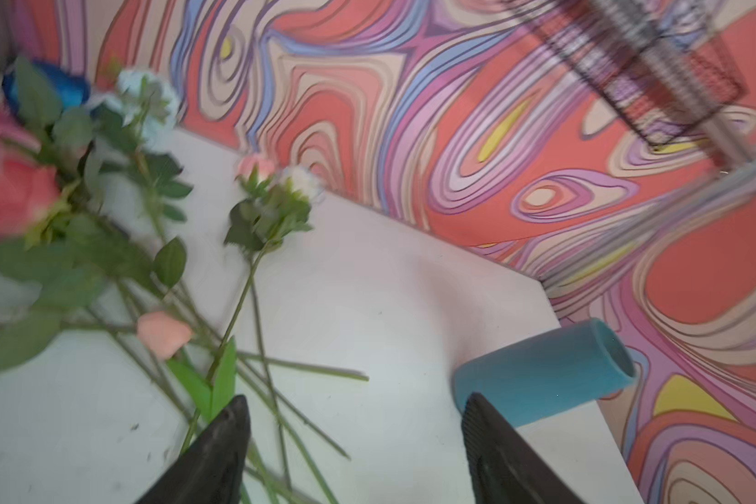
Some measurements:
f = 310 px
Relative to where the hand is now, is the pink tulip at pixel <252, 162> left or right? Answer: Left.
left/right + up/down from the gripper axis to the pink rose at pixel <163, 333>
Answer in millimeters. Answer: Left 178 mm and down 114 mm.
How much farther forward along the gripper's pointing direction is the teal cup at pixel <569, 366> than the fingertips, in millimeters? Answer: About 193 mm.
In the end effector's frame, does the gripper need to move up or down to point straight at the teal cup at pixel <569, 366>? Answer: Down.
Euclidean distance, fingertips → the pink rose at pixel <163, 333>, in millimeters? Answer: About 262 mm.
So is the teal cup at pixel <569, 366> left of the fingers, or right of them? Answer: Right.
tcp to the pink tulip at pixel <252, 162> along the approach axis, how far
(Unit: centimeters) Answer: About 40.9 cm.
